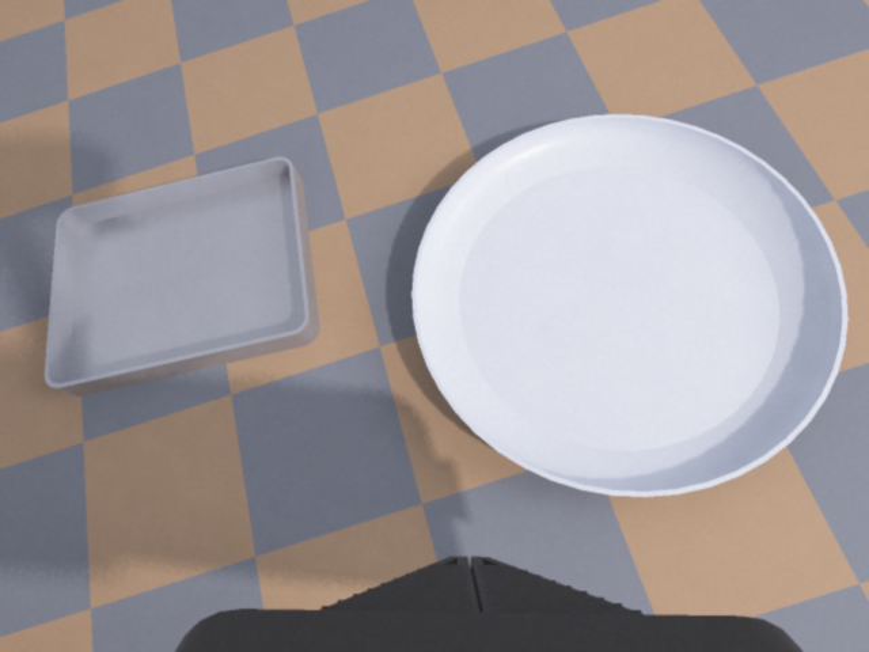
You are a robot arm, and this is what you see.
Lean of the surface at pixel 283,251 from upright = 90°
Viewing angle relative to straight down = 23°
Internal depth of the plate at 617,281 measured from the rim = 1.2 cm
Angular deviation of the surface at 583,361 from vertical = 90°
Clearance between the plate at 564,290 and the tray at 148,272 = 3.9 cm
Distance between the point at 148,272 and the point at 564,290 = 16.9 cm
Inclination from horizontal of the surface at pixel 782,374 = 22°
